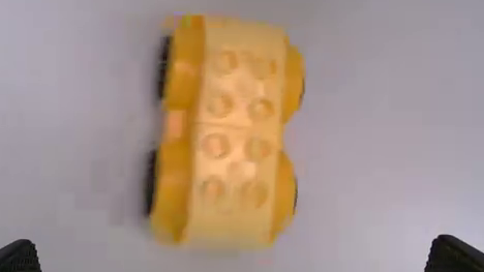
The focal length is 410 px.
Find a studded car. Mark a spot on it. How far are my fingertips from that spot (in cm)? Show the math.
Where the fingertips would meet: at (234, 261), depth ≈ 9.5 cm
Studded car: at (234, 131), depth ≈ 14.6 cm
Ahead = object depth − fingertip depth = 14.6 − 9.5 = 5.1 cm
Right of the fingertips ≈ 0.0 cm
Down from the fingertips ≈ -2.8 cm
Distance = √(ahead² + right² + down²) = √(5.1² + 0.0² + (-2.8)²) = 5.8 cm
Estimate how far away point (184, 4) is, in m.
0.187
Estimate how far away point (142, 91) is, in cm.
17.9
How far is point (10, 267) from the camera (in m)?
0.083
